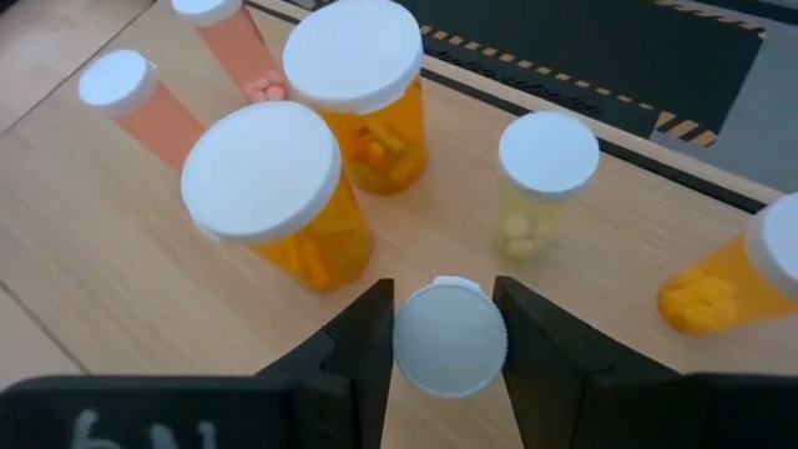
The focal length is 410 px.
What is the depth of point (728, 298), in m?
0.117
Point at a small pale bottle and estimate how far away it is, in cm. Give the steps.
Pixel: (550, 155)
Opposite edges: (500, 184), (583, 187)
Span in pixels = sqrt((583 - 500)^2 + (187 - 184)^2) = 83 px
Physical span ≈ 2.2 cm
Depth = focal length * physical span / span in pixels = 410 * 2.2 / 83 = 10.9 cm
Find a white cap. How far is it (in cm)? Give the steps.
Pixel: (450, 332)
Opposite edges: (413, 294), (486, 386)
Span in pixels = sqrt((486 - 413)^2 + (386 - 294)^2) = 117 px
Physical span ≈ 2.5 cm
Depth = focal length * physical span / span in pixels = 410 * 2.5 / 117 = 8.8 cm
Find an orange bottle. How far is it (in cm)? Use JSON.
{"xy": [122, 89], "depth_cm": 14.1}
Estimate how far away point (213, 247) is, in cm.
18.2
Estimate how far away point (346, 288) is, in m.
0.165
